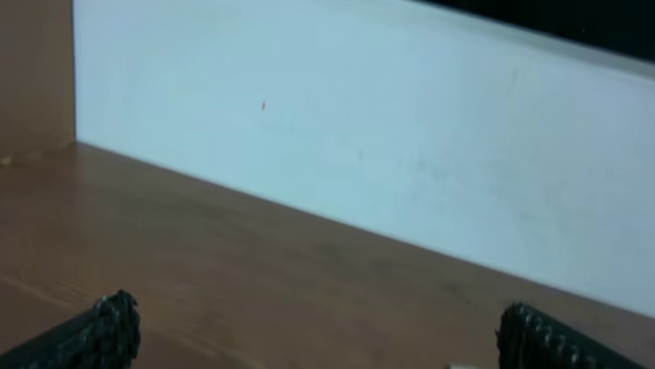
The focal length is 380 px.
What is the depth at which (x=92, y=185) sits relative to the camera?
59.0cm

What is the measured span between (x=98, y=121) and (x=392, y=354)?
65.1cm

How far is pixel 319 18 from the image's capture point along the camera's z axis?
579 mm

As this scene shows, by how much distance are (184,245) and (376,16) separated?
1.415 ft

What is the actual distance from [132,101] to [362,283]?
514 millimetres

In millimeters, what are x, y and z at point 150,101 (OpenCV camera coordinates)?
(-316, -147, 667)

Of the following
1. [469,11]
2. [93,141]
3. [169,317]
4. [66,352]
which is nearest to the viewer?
[66,352]

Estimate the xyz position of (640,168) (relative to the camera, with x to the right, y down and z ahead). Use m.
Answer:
(0.477, -0.025, 0.581)

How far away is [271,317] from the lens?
43.5 centimetres

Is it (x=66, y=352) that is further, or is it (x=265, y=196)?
(x=265, y=196)

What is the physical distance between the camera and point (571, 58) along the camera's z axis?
546mm

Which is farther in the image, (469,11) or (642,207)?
(642,207)

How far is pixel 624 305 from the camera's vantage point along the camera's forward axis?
664mm

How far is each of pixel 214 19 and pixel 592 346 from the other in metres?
0.652

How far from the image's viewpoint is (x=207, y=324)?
0.403 metres

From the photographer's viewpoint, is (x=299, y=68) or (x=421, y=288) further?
(x=299, y=68)

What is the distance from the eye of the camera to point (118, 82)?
0.664m

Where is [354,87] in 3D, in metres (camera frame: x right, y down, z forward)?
(0.042, -0.153, 0.604)

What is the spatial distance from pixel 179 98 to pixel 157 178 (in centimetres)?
14.6

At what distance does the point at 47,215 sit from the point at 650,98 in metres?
0.859

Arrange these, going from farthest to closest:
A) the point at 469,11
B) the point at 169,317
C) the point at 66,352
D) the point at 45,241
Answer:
1. the point at 469,11
2. the point at 45,241
3. the point at 169,317
4. the point at 66,352

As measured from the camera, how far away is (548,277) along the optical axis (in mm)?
666

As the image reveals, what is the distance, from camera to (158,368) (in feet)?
1.121
